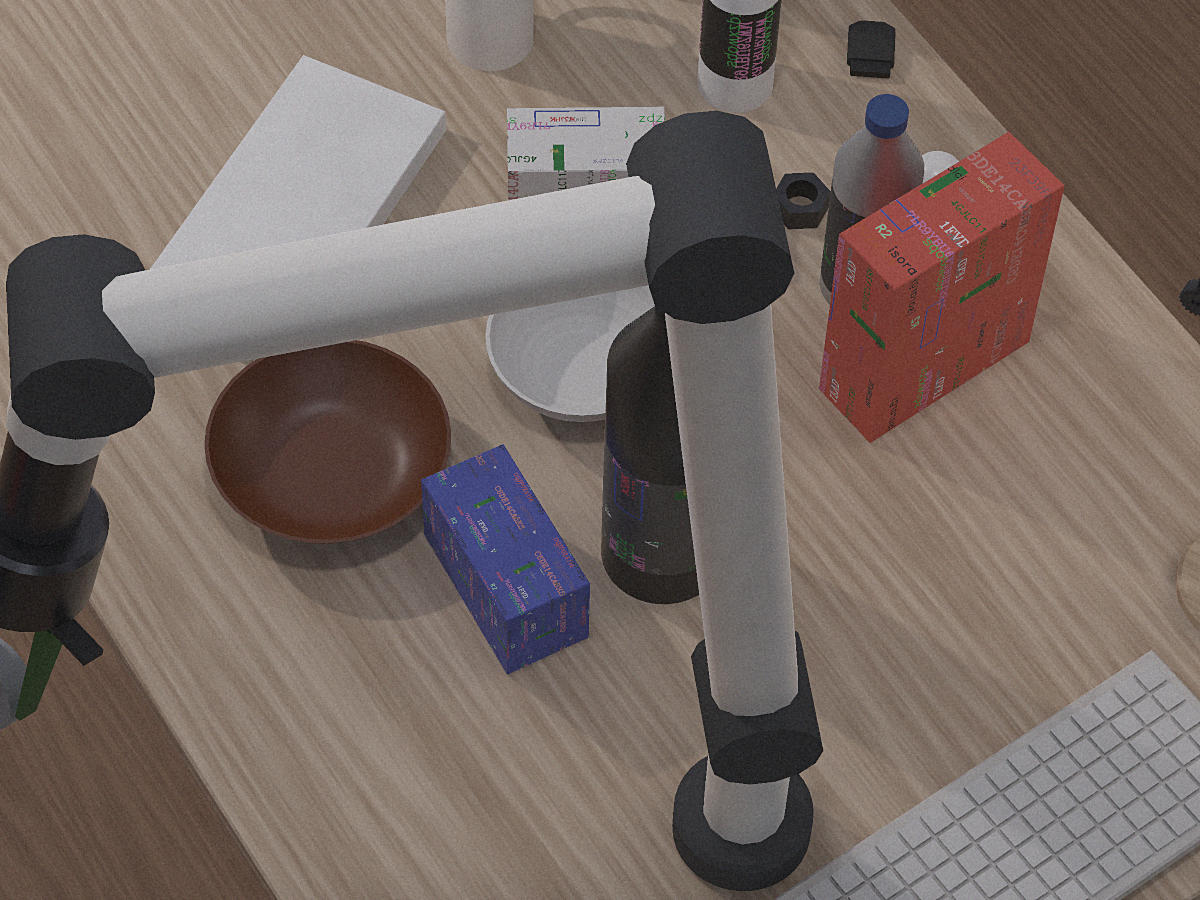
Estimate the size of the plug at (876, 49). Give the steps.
True size ≈ 3.7 cm
Edge pixels: (847, 48), (894, 50)
Size in pixels = √((894 − 847)² + (50 − 48)²) = 47 px
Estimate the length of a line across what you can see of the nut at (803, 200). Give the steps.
True size ≈ 4.4 cm
Edge pixels: (802, 173), (805, 228)
Size in pixels = √((805 − 802)² + (228 − 173)²) = 55 px
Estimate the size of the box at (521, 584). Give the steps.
True size ≈ 14.8 cm
Edge pixels: (451, 466), (560, 649)
Size in pixels = √((560 − 451)² + (649 − 466)²) = 213 px
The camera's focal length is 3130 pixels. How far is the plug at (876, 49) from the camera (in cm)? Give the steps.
Depth = focal length × true size / size in pixels = 3130 × 3.7 / 47 = 246.4 cm
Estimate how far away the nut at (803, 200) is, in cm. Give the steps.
Depth = focal length × true size / size in pixels = 3130 × 4.4 / 55 = 250.4 cm
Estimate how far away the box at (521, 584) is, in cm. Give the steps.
Depth = focal length × true size / size in pixels = 3130 × 14.8 / 213 = 217.5 cm
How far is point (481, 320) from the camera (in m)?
2.34
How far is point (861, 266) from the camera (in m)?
2.15
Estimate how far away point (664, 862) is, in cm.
210.0
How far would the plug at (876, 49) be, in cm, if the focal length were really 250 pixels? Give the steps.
Depth = focal length × true size / size in pixels = 250 × 3.7 / 47 = 19.7 cm
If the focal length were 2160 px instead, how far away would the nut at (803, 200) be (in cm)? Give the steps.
Depth = focal length × true size / size in pixels = 2160 × 4.4 / 55 = 172.8 cm
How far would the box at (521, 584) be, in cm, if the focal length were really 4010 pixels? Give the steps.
Depth = focal length × true size / size in pixels = 4010 × 14.8 / 213 = 278.6 cm
